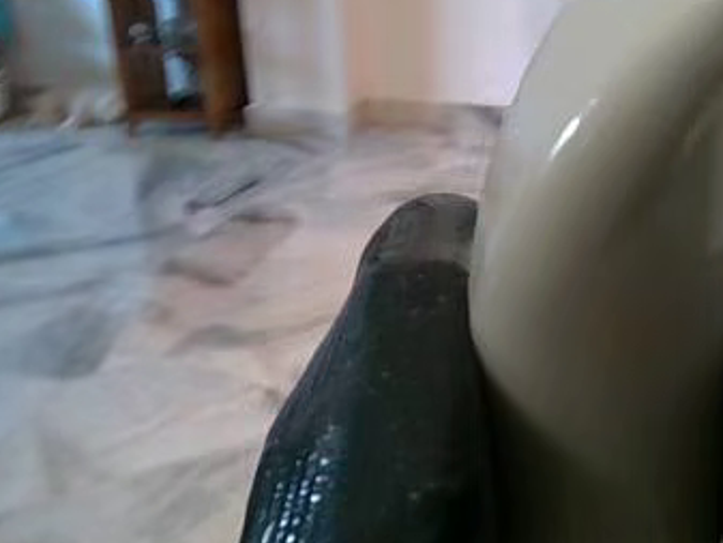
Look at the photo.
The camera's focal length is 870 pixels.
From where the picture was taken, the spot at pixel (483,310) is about 2.5 inches away.
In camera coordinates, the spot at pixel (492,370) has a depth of 2.5 inches.
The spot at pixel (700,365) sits 2.4 inches from the camera.
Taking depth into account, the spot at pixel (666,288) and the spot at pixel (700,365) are 0.3 inches apart.
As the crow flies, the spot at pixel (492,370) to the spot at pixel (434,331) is 0.2 inches.
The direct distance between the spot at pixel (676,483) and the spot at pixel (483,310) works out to 0.8 inches.
